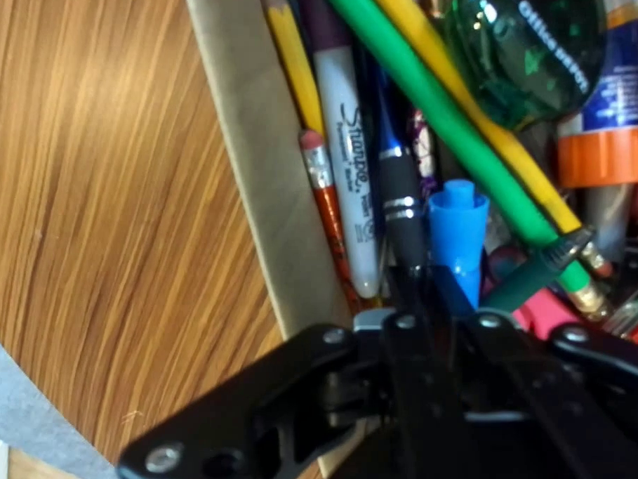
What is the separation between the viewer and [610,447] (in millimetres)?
76

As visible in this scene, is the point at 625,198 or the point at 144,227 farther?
the point at 144,227

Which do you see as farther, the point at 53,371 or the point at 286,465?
the point at 53,371

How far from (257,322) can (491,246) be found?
0.138 m

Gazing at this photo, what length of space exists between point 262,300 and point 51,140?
125 mm

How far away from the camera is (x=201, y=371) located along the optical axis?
0.295 metres

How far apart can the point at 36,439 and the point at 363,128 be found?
1090mm

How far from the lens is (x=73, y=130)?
236mm

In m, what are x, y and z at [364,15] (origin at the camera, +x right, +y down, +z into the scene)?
(0.013, -0.062, 0.144)

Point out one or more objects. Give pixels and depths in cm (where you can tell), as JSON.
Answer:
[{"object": "green pencil", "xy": [448, 117], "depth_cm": 15.1}, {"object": "table", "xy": [154, 237], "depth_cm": 25.8}, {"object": "blue highlighter", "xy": [459, 233], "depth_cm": 15.9}, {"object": "grey marker", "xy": [350, 172], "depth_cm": 16.5}, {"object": "pen", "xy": [403, 180], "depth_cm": 16.3}, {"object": "box", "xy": [277, 187]}]

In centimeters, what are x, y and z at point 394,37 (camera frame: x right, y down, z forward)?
(2.1, -5.7, 14.6)

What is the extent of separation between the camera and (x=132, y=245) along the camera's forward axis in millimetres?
261

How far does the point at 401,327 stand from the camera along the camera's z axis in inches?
4.90

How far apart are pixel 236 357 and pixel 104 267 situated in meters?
0.085

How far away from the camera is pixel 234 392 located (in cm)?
9.9

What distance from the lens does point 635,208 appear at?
0.178 meters

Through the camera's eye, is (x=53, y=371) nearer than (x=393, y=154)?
No

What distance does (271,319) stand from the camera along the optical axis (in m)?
0.274
